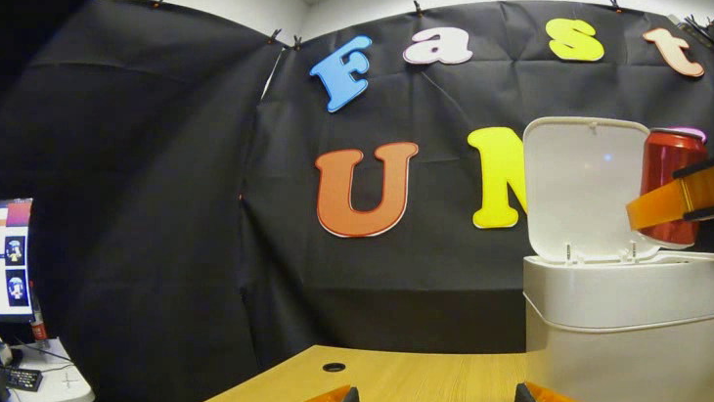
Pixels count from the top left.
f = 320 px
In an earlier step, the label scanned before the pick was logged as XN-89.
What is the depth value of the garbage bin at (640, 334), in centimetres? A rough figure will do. 11
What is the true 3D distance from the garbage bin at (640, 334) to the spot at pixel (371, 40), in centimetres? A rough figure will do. 116
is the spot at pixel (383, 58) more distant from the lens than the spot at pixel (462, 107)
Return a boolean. true
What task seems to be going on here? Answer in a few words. Putting a red can in a bin
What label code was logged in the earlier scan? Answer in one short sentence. The logged label code was XN-89.
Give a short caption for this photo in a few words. Gripper holding a can over an open bin
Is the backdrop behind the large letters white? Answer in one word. No
